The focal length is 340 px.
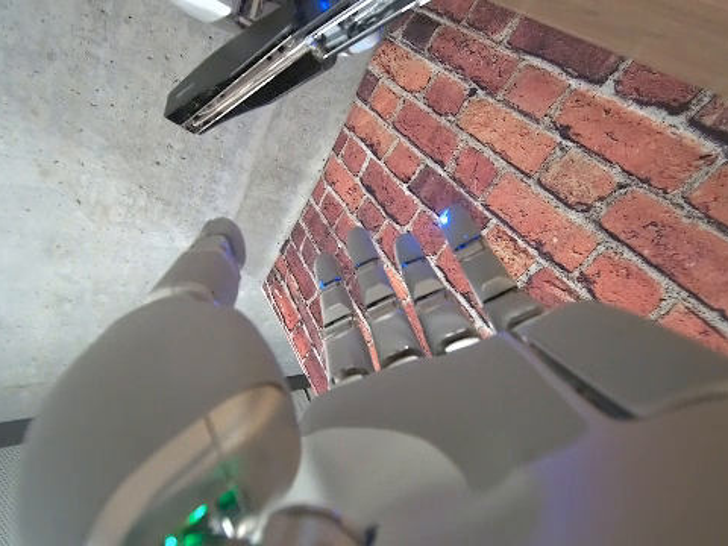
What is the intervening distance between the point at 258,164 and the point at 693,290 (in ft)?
2.83

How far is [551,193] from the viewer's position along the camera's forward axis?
21.24 inches

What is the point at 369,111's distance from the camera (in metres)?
0.83

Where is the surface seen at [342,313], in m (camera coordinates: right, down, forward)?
(-0.009, 0.015, 0.134)

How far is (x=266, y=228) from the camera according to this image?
1039 millimetres

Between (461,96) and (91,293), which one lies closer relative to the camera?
(461,96)

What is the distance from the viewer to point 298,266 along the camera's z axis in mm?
1006

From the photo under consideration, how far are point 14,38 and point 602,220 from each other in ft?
3.13

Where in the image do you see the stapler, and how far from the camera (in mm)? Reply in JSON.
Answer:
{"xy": [272, 53], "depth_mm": 193}

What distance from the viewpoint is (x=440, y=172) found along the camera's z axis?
67.8 centimetres

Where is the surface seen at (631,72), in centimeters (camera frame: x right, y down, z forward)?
(35.3, -24.5, 48.4)

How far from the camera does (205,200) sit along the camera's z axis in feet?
2.90

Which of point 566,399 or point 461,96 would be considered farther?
point 461,96

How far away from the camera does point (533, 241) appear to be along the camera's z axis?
1.806 feet

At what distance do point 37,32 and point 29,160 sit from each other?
227mm

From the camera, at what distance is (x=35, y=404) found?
103.7cm

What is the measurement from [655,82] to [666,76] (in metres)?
0.01

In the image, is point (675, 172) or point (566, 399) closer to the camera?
point (566, 399)
